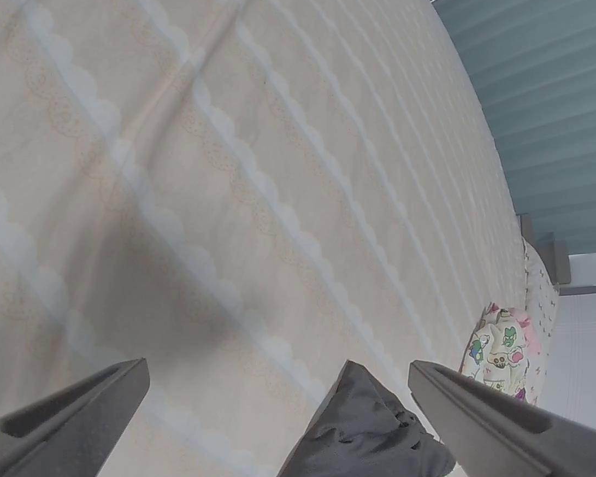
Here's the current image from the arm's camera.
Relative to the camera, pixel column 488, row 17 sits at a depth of 0.948 m.
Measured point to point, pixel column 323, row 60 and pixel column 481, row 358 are 0.572 m apart.
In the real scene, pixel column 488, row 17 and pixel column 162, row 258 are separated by 1.613 m, point to point.
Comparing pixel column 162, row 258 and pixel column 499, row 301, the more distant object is pixel column 499, row 301.
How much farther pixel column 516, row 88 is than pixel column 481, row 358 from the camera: 0.616 m.
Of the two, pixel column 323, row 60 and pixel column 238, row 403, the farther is pixel column 323, row 60.
